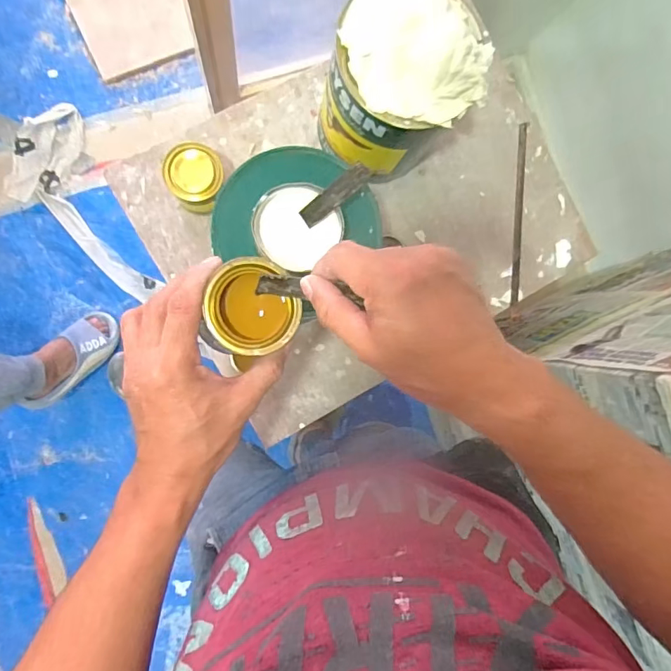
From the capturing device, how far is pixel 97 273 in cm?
117.9

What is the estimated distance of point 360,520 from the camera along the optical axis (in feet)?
1.024

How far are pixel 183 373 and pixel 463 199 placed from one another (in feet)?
1.805

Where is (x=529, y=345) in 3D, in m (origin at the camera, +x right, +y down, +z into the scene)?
(0.354, 0.019, 0.872)

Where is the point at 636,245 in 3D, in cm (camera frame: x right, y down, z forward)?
(77.4, -23.1, 122.9)

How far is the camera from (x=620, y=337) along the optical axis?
0.712m

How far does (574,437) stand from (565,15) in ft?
4.054

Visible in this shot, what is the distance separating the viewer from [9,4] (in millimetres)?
1130

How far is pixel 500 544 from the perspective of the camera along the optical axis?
320 mm

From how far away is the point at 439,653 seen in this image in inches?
9.02

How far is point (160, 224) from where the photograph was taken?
0.665 meters

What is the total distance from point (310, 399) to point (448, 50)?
0.464 m

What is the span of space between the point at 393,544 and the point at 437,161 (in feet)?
1.946

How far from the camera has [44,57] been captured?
1148 millimetres

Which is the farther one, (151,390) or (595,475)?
(151,390)

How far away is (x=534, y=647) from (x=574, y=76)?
1.321 meters

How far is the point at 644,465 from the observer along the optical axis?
287 mm

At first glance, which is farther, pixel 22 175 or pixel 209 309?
pixel 22 175

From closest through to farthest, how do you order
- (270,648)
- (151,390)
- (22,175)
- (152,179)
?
(270,648), (151,390), (152,179), (22,175)

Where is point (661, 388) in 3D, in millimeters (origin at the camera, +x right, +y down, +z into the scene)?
(358, 58, 525)

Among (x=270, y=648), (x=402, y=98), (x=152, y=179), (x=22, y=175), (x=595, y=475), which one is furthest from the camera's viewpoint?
(x=22, y=175)

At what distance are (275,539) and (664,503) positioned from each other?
0.777 ft

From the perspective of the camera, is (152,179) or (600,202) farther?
(600,202)
